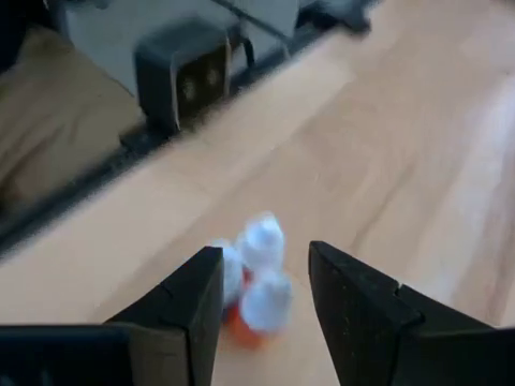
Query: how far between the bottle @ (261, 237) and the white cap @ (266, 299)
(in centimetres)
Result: 2.1 cm.
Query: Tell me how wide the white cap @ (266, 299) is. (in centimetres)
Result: 1.7 cm.
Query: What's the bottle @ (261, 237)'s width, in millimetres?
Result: 16 mm.
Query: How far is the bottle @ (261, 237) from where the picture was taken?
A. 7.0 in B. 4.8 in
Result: B.
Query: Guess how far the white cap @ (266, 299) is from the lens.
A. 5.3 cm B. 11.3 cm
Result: B.
